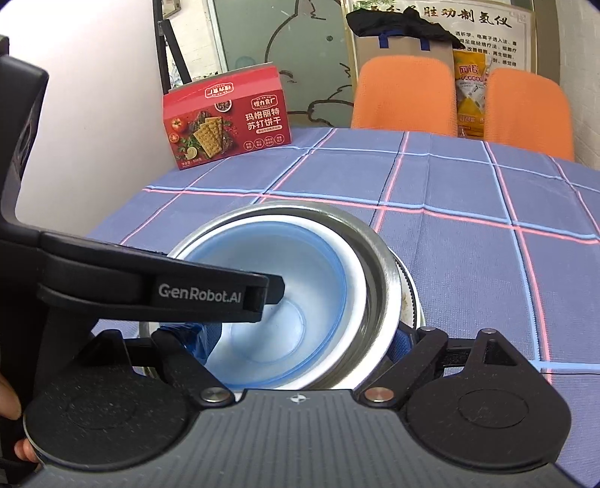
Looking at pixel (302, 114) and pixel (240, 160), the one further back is pixel (302, 114).
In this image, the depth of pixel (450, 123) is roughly 71 cm.
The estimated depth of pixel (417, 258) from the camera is 22 cm.
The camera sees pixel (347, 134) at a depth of 50 cm.
